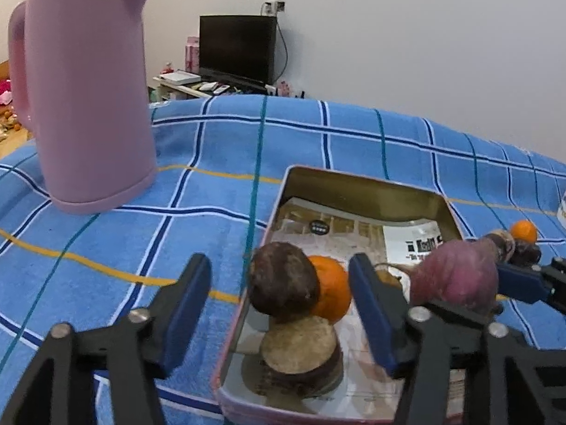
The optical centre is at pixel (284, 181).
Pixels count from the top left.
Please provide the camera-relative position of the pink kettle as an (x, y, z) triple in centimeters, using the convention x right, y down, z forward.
[-16.3, -10.8, 16.6]
